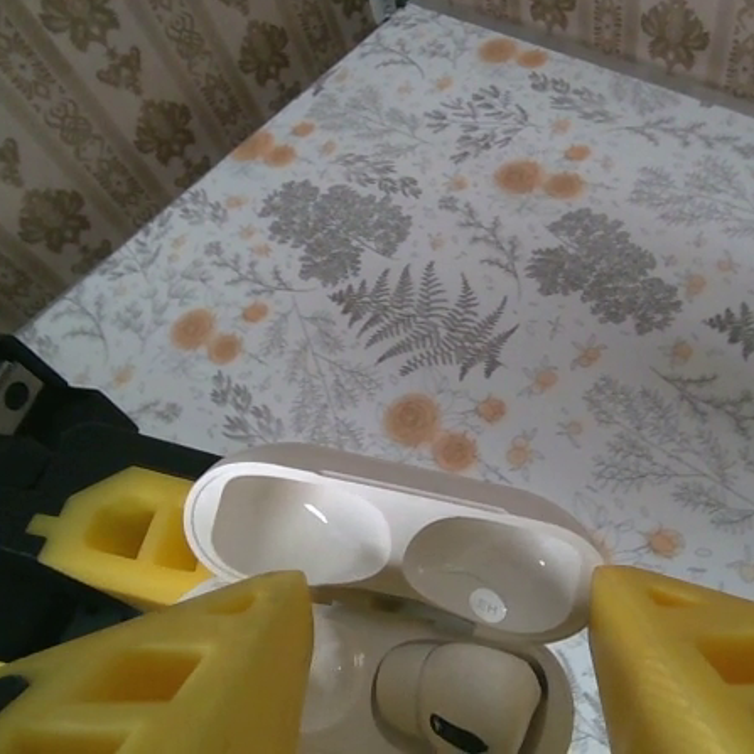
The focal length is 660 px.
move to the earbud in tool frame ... right 0.2 centimetres / down 1.2 centimetres / back 0.7 centimetres
